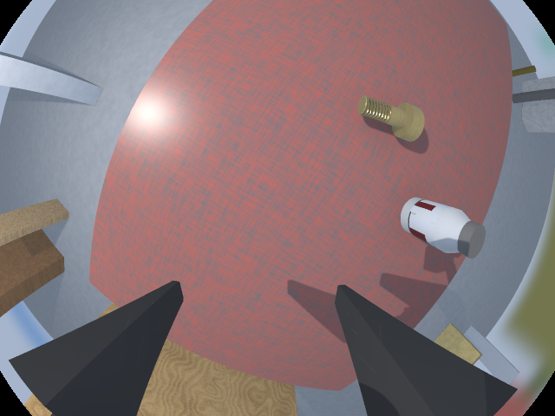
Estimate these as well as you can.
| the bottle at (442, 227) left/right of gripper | Right |
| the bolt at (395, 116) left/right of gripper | Right |
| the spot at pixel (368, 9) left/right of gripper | Right |
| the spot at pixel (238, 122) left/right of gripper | Left |
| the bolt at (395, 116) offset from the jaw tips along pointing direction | 0.06 metres |
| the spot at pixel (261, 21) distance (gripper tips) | 0.26 metres |
